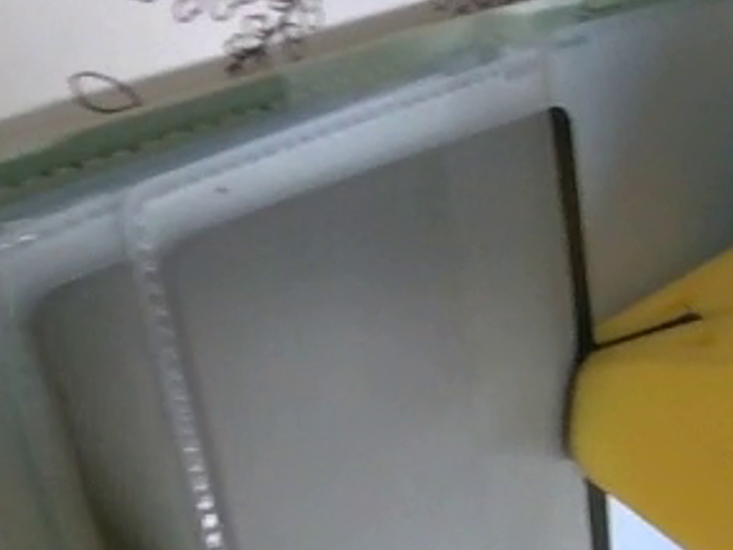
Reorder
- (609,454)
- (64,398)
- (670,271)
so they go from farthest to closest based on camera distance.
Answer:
(670,271)
(609,454)
(64,398)

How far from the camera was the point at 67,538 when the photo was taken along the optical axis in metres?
0.094

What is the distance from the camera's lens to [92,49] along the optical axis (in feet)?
0.301

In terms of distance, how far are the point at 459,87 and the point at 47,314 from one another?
0.055 meters

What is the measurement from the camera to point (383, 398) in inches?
4.60

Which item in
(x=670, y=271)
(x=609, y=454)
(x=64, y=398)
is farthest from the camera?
(x=670, y=271)

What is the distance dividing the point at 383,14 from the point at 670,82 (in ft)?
0.164

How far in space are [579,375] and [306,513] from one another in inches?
1.72

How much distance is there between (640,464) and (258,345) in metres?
0.051

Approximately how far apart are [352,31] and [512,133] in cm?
2.6

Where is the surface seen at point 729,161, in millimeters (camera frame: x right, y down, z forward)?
(53, -16, 155)

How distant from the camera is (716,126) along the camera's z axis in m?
0.152

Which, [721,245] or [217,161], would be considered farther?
[721,245]

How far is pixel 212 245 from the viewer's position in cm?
10.0

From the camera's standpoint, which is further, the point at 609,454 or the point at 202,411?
the point at 609,454

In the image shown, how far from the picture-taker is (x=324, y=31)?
0.108 m

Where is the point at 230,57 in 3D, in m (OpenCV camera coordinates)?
(-0.014, -0.022, 0.101)

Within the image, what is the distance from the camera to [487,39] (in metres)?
0.121

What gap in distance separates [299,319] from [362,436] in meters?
0.017

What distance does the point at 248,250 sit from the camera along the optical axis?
10.3 centimetres

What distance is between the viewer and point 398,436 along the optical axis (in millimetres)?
119

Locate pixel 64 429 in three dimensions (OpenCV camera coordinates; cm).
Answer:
(-2.9, 1.5, 9.2)

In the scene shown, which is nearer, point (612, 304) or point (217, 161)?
point (217, 161)
